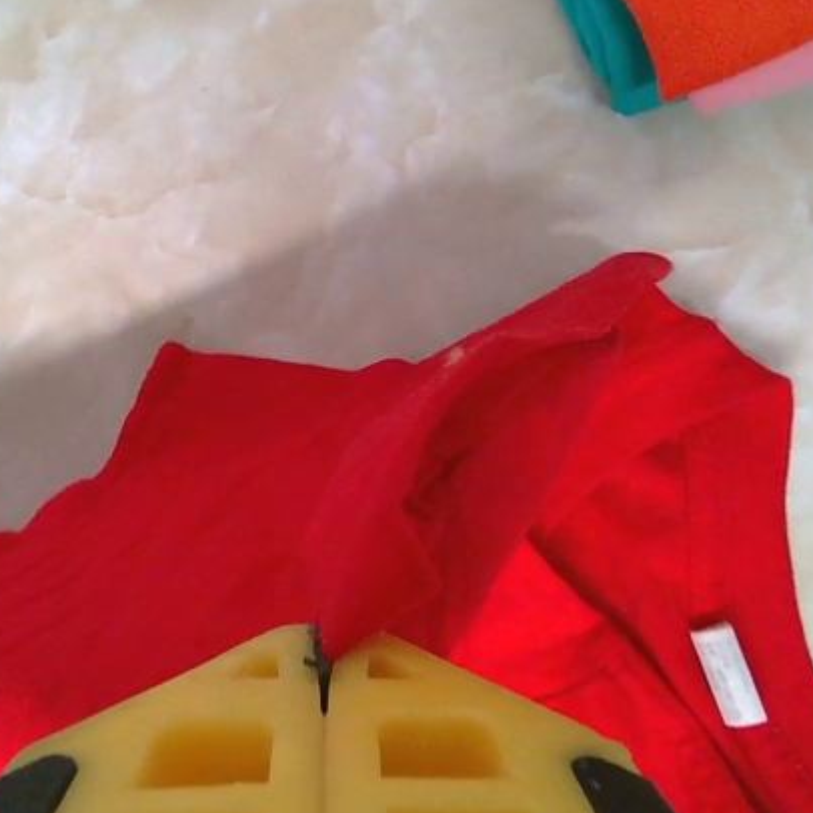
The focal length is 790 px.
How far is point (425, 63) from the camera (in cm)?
25.7
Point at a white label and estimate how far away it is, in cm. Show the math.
Pixel: (715, 643)
Opposite edges: (710, 628), (747, 725)
Size in the image = sqrt((747 - 710)^2 + (725 - 628)^2) = 104 px
Physical size: about 2.6 cm
Depth = focal length * physical size / size in the image = 790 * 2.6 / 104 = 19.8 cm
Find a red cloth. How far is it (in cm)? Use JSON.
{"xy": [307, 483], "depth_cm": 24.2}
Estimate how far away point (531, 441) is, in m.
0.196
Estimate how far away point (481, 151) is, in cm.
25.0
